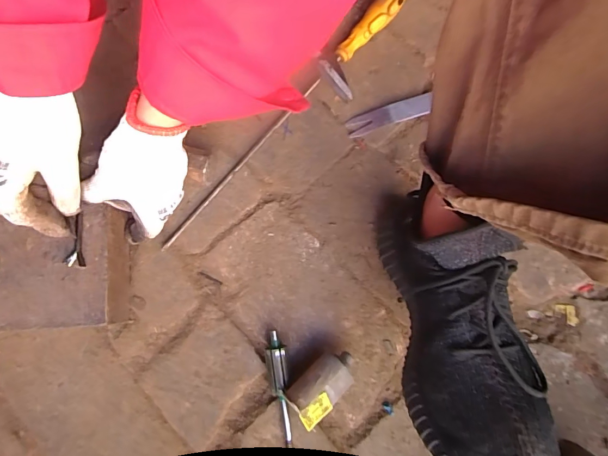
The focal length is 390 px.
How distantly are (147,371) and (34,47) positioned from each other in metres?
0.31

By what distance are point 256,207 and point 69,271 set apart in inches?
7.75

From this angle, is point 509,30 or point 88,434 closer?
point 509,30

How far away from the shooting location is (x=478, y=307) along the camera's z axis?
0.30 m

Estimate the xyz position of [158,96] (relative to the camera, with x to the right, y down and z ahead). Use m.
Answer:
(-0.103, -0.093, 0.269)

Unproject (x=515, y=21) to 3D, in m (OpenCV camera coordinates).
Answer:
(0.107, -0.106, 0.212)

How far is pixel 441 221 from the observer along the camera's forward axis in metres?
0.32

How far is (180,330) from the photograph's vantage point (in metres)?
0.41

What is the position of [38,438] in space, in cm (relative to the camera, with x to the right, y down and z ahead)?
(-26.7, 21.2, 37.2)

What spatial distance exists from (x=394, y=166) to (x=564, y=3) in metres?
0.27

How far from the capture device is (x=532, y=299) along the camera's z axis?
1.429 feet

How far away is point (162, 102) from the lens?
0.27m

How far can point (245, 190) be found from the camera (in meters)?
0.43

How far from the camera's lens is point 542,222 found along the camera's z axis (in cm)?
21.5

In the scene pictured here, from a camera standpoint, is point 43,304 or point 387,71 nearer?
point 43,304

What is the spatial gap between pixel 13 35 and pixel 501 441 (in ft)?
1.36

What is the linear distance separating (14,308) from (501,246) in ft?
1.36

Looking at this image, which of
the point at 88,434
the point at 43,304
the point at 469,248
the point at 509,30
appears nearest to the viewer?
the point at 509,30

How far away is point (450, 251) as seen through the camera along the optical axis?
0.962ft

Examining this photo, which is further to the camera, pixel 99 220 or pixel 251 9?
pixel 99 220

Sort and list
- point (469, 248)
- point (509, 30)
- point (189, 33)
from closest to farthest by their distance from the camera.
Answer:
1. point (509, 30)
2. point (189, 33)
3. point (469, 248)

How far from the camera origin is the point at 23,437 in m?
0.37

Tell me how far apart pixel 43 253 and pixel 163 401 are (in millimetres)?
187
